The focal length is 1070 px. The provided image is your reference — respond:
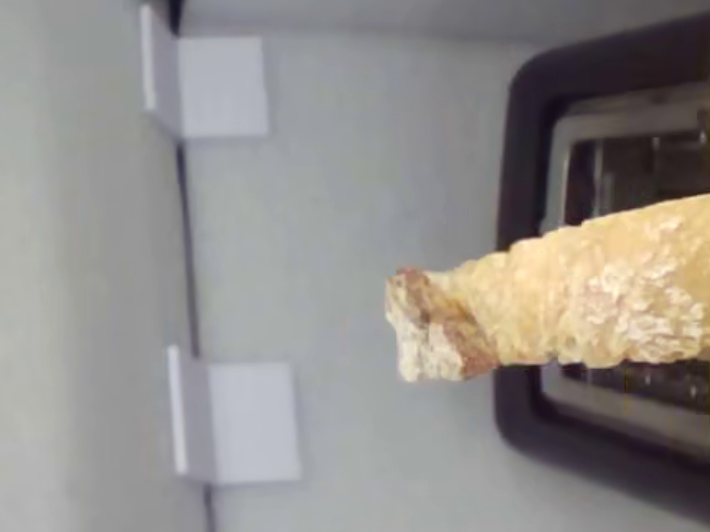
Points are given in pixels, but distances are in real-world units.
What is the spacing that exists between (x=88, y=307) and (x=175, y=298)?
11.3 centimetres

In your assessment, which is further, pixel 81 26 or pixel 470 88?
pixel 470 88

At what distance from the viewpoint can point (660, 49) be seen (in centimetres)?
60.0

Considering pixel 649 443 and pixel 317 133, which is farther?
pixel 317 133

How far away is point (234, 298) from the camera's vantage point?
74.3cm

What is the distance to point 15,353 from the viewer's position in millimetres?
531

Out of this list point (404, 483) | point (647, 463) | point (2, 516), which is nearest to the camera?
point (2, 516)

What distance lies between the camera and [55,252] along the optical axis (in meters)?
0.58

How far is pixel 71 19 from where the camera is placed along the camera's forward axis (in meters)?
0.66

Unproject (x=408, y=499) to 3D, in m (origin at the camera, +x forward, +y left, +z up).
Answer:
(0.738, -0.035, -0.156)

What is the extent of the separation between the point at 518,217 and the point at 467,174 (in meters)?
0.14

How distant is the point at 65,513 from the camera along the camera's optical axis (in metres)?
0.53

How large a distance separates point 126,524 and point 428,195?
1.181 ft

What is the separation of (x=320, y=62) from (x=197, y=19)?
99mm

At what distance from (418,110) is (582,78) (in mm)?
197

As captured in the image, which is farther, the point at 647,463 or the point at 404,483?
the point at 404,483

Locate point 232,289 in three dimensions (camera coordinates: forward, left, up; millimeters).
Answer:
(745, 83, -17)

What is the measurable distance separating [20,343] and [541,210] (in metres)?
0.33

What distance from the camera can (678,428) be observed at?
1.938 feet

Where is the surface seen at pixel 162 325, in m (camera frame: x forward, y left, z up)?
(0.664, 0.118, -0.038)

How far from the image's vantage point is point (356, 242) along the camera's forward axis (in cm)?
78.7

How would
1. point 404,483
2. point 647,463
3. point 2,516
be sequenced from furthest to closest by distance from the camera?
point 404,483, point 647,463, point 2,516

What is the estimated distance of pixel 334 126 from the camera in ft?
2.65
